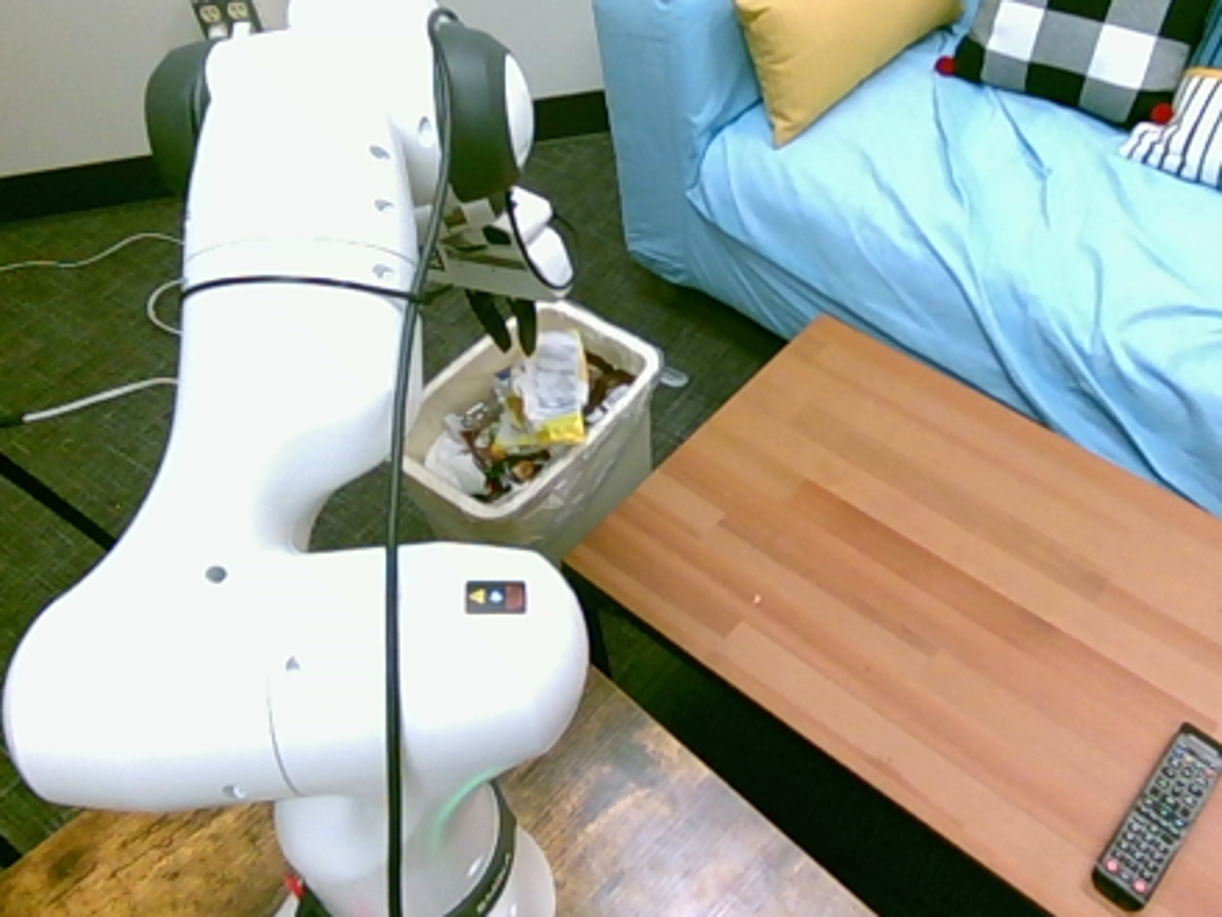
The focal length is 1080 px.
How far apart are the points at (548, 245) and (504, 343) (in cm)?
18.1
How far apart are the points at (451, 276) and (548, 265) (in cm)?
15.0
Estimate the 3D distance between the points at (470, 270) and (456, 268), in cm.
2.0
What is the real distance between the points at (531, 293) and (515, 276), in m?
0.025
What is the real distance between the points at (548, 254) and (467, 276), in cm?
12.5
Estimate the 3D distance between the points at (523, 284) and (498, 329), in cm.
10.8
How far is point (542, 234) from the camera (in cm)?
114.3
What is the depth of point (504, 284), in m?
1.188
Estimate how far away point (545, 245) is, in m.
1.138
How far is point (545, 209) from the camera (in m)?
1.138
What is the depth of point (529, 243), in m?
1.121
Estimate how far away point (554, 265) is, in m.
1.146
